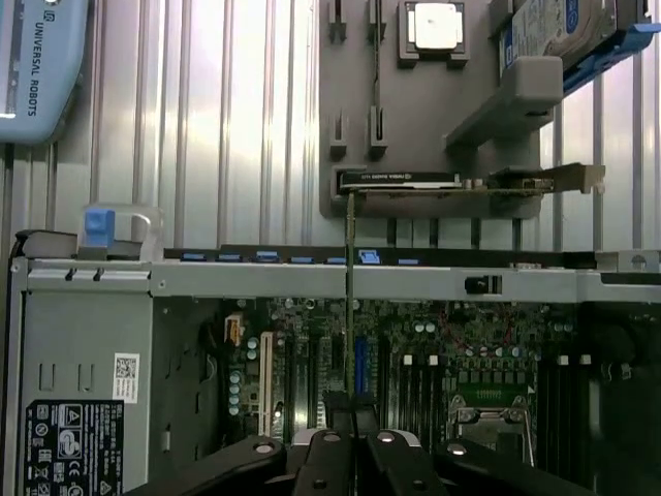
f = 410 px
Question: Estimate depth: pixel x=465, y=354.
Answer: 0.361 m

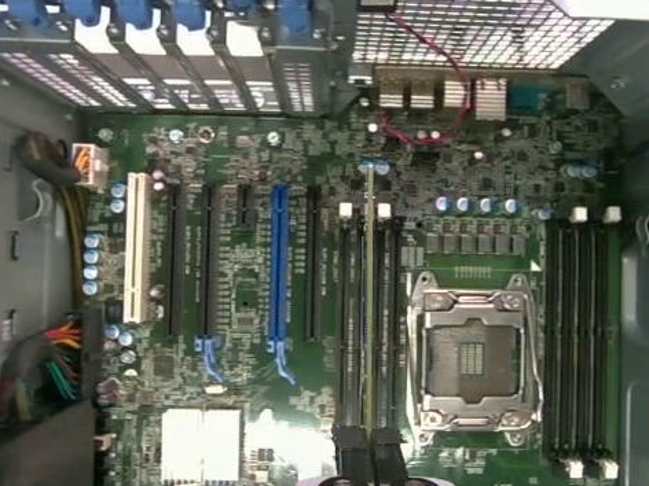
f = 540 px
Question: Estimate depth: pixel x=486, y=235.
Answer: 0.321 m

